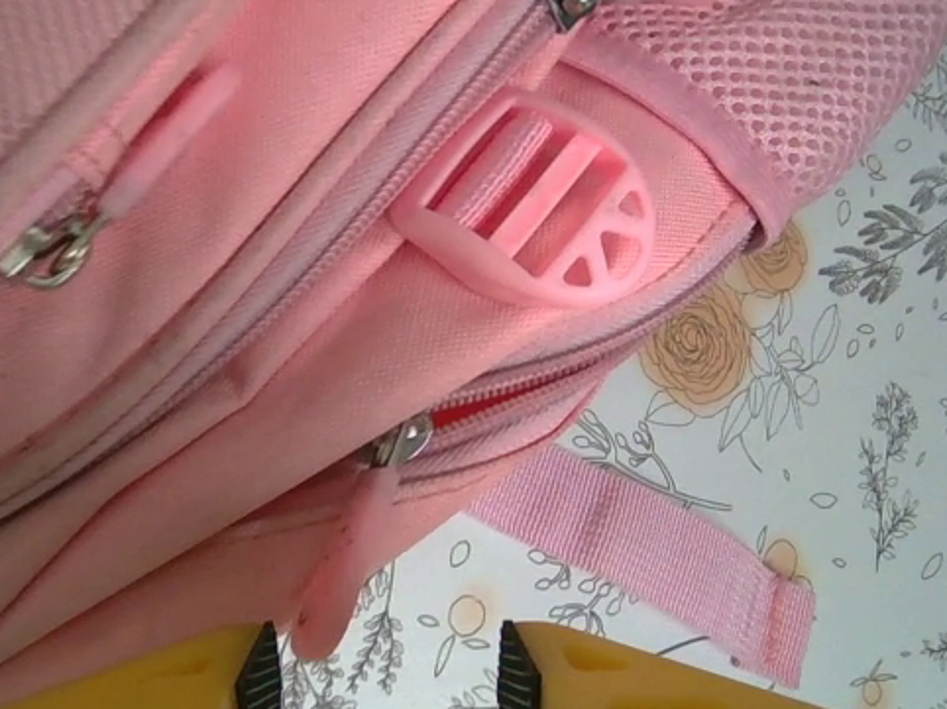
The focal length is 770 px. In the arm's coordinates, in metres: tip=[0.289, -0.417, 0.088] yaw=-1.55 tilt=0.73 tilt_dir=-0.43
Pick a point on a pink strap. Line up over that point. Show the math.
Pink strap: at (647, 543)
Going straight down, the gripper lands at: (309, 621)
Gap right in the picture: about 0.094 m
Gap up in the picture: about 0.010 m
Picture right, in the arm's axes = (cos(yaw), sin(yaw)) = (cos(-1.55), sin(-1.55)) = (0.021, -1.000)
Picture up, in the arm's axes = (-sin(yaw), cos(yaw)) = (1.000, 0.021)
Move = gap right * picture right + gap up * picture up = 0.094 * (0.021, -1.000) + 0.010 * (1.000, 0.021) = (0.012, -0.094) m
New position = tip + move = (0.289, -0.417) + (0.012, -0.094) = (0.301, -0.511) m
Distance to move = sqrt(0.012^2 + (-0.094)^2) = 0.095 m
Lined up before moving (within 0.02 m)? 0.095 >= 0.02, so no
